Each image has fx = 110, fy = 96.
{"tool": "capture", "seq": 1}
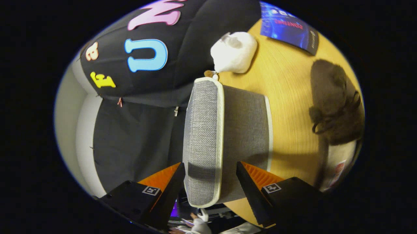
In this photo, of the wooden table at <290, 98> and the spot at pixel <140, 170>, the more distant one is the spot at pixel <140, 170>.
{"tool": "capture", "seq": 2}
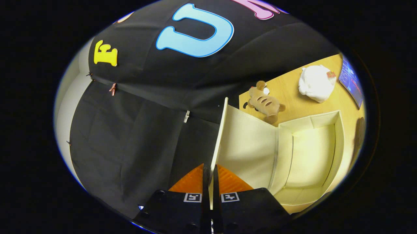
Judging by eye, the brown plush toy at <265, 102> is 45 centimetres from the camera.
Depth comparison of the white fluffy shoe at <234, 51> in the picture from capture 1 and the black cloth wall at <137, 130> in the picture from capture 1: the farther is the black cloth wall.
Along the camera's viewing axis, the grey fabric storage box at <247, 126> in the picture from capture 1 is 18 centimetres out.
